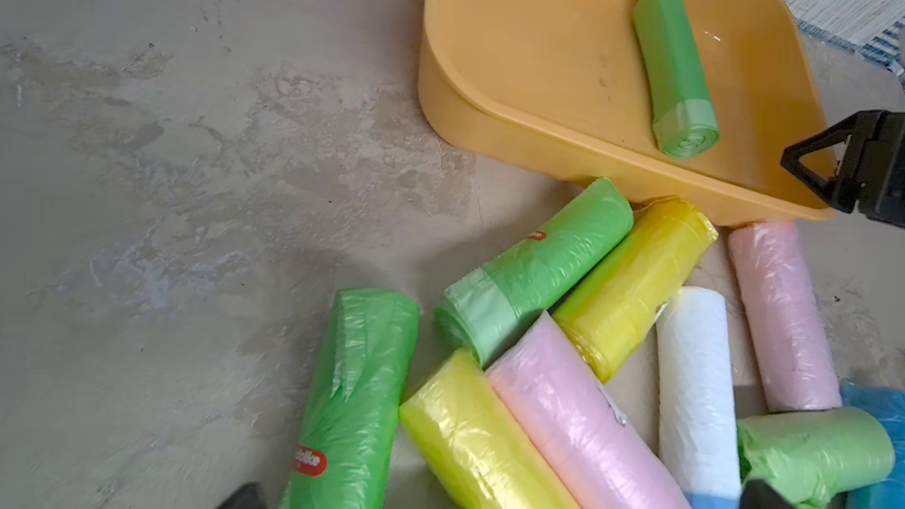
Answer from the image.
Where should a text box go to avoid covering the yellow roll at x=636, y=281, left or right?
left
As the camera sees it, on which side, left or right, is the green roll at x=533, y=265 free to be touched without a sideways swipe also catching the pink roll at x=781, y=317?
left
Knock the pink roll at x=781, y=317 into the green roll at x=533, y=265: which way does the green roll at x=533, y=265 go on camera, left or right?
left
